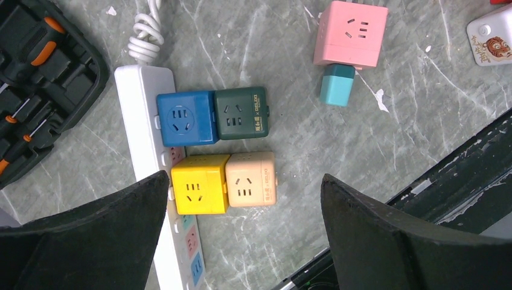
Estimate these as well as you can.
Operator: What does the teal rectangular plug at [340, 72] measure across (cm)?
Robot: 3.3 centimetres
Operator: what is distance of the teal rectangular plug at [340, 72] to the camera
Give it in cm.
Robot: 28.6 centimetres
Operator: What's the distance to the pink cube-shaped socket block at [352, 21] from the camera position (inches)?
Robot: 10.4 inches
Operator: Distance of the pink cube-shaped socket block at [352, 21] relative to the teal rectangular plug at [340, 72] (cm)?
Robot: 5.2 centimetres
